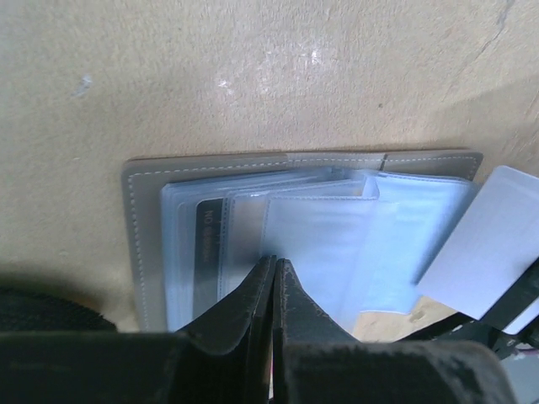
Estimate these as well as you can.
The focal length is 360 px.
Operator: Would a rule saying the gripper must be to the right of the white credit card at (531, 222), in the camera's view, be satisfied?
Robot: no
Operator: To set a block down between the thin credit card at (209, 210) and the white credit card at (531, 222) in the image, which side of the thin credit card at (209, 210) should it go on, right or left?
Robot: right
